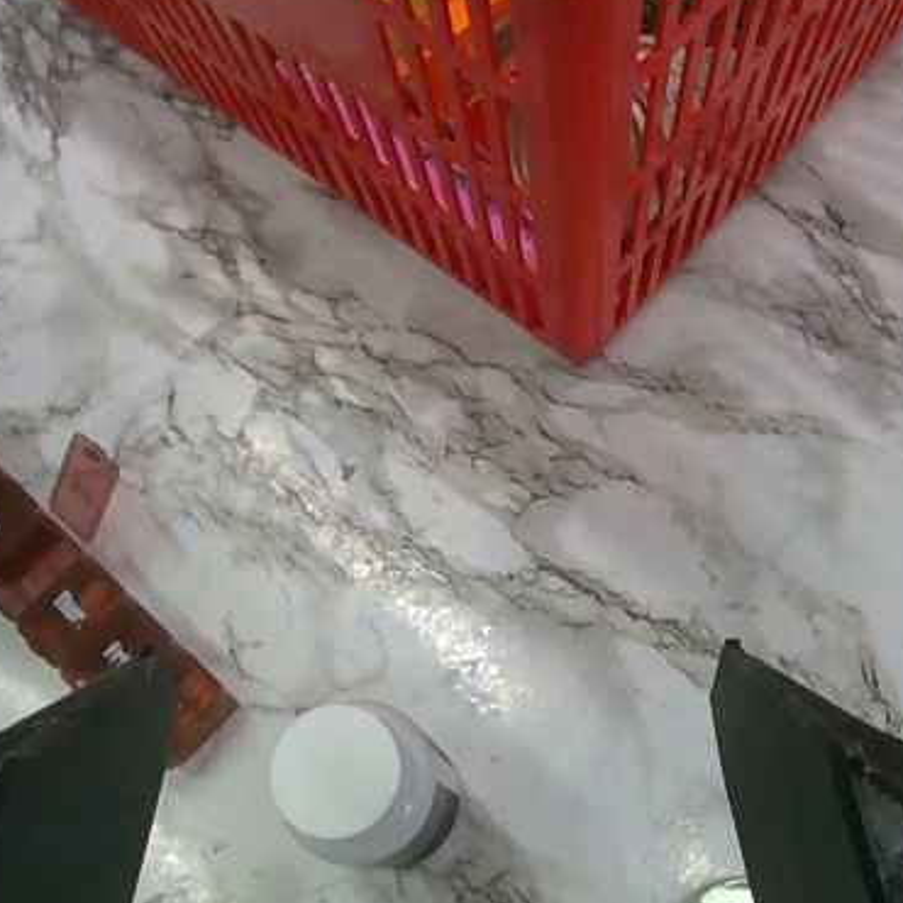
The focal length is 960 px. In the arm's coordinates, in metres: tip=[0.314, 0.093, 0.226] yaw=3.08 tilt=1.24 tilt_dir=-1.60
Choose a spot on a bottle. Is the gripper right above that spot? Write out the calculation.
Bottle: at (364, 789)
Where the gripper would land: (520, 822)
Error right in the picture: about -0.039 m
Error up in the picture: about 0.002 m
Picture right, in the arm's axes = (cos(yaw), sin(yaw)) = (cos(3.08), sin(3.08)) = (-0.998, 0.062)
Picture up, in the arm's axes = (-sin(yaw), cos(yaw)) = (-0.062, -0.998)
Move = error right * picture right + error up * picture up = -0.039 * (-0.998, 0.062) + 0.002 * (-0.062, -0.998) = (0.039, -0.004) m
Target = tip + move = (0.314, 0.093) + (0.039, -0.004) = (0.353, 0.089) m
Length of the move = sqrt(0.039^2 + (-0.004)^2) = 0.039 m
Lined up (within 0.02 m)? 0.039 >= 0.02, so no
